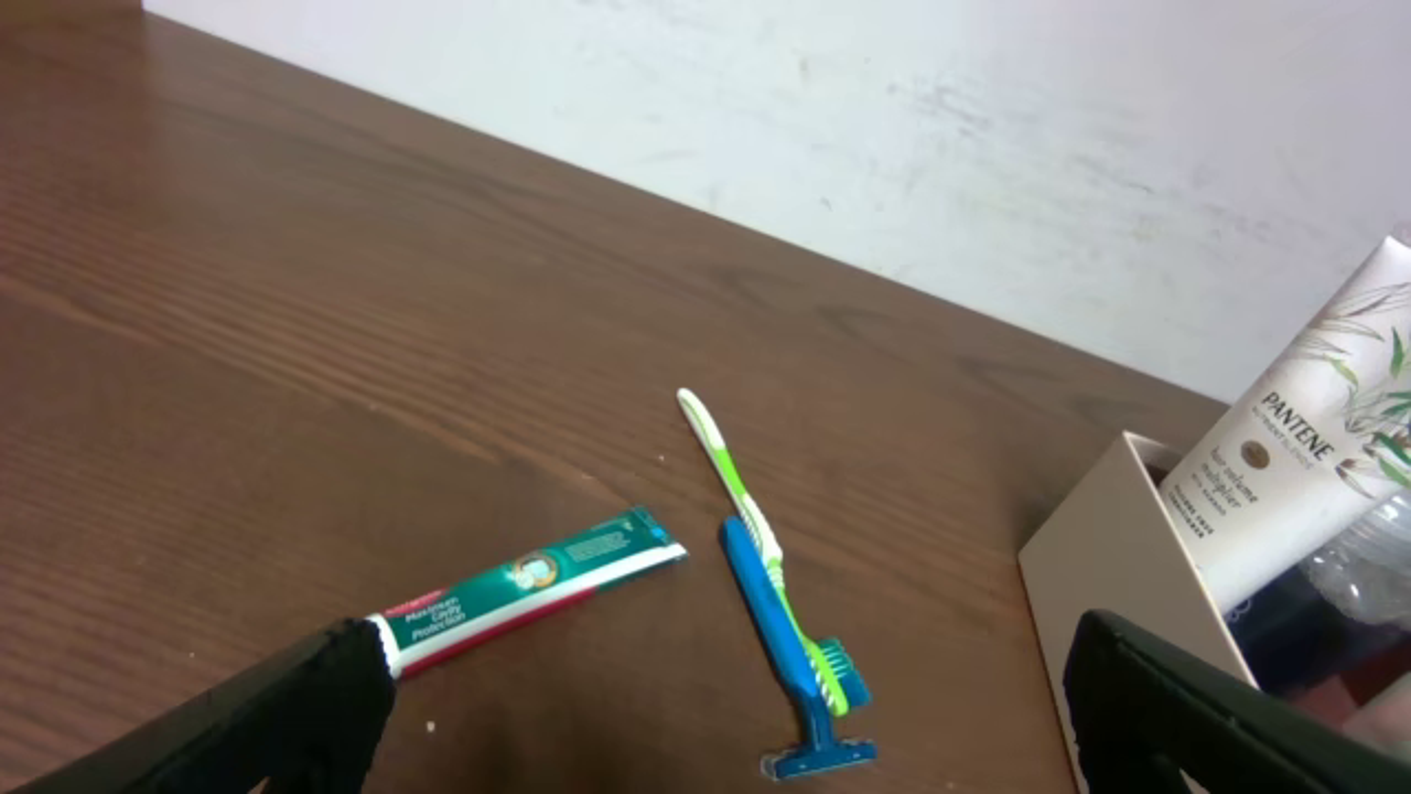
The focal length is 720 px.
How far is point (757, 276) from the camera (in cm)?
53.7
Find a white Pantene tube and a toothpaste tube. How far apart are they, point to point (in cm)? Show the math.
White Pantene tube: at (1295, 464), depth ~ 25.0 cm
Toothpaste tube: at (472, 609), depth ~ 23.9 cm
Gap across the image ~ 29.0 cm
Depth gap = 25.0 - 23.9 = 1.1 cm
Total distance = sqrt(gap across the image**2 + depth gap**2) = sqrt(29.0**2 + 1.1**2) = 29.0 cm
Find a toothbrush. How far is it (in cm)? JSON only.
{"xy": [834, 673], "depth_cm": 27.4}
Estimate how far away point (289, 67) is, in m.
0.575
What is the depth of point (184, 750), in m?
0.061
